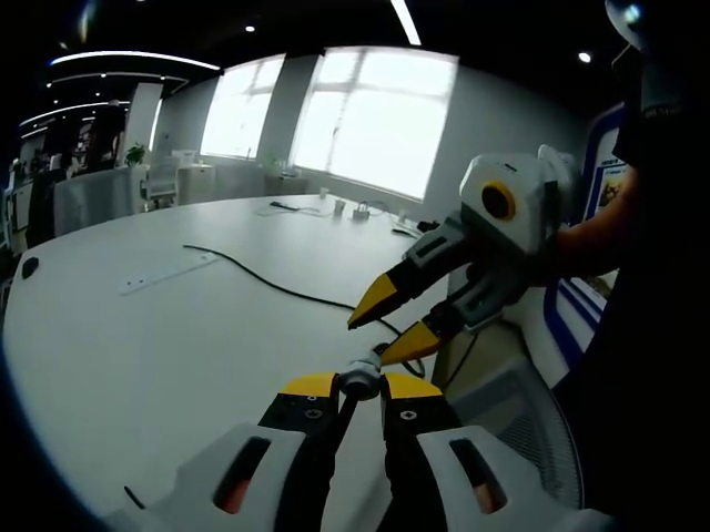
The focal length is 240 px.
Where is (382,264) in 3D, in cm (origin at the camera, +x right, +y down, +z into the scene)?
(8.1, -1.2, 83.2)

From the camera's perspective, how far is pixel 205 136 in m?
3.463

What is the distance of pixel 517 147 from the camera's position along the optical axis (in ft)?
5.466

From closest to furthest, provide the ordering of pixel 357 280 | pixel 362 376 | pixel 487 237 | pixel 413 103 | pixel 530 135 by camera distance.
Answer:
pixel 362 376 → pixel 487 237 → pixel 357 280 → pixel 530 135 → pixel 413 103

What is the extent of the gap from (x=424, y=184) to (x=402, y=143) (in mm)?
512

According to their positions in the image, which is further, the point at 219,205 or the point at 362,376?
the point at 219,205

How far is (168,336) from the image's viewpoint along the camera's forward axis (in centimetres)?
28.0

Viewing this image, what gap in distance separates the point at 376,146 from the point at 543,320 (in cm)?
247.4

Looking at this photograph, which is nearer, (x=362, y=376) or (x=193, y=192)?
(x=362, y=376)

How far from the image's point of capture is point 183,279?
425 mm

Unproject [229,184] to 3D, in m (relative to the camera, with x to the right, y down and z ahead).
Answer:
(-1.078, -0.691, 1.645)

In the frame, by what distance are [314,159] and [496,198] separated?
299.0cm

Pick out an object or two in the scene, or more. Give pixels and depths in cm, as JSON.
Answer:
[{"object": "gland", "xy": [359, 377], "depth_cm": 11.3}]

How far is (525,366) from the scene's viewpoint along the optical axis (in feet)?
0.701

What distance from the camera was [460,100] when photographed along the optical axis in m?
1.768

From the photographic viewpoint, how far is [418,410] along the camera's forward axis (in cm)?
7.3

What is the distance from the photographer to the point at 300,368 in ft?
1.085

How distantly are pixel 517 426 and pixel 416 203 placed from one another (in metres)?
2.332
